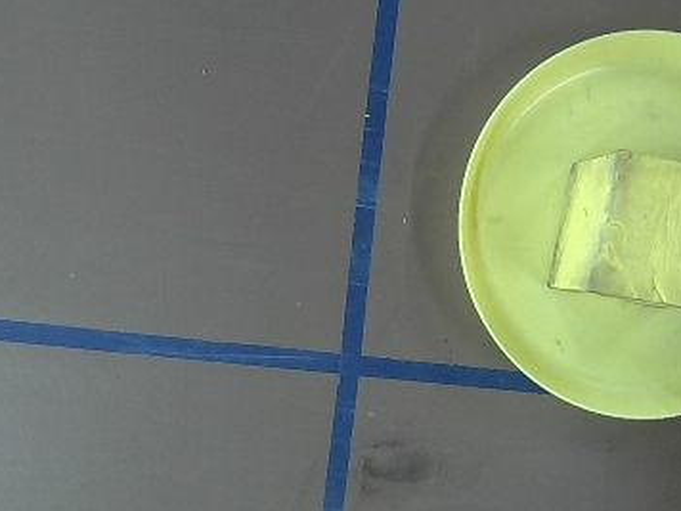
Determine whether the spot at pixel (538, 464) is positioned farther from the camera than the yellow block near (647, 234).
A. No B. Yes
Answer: B. Yes
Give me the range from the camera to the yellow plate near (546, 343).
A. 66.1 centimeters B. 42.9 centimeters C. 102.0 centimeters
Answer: B. 42.9 centimeters
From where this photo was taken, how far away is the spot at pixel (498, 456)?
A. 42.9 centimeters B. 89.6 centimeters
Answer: A. 42.9 centimeters
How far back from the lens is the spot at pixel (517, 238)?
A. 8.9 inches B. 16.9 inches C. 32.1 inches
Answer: B. 16.9 inches
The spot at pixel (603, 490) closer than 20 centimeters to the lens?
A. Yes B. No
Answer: B. No
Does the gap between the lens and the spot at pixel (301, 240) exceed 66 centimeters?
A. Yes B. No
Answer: B. No
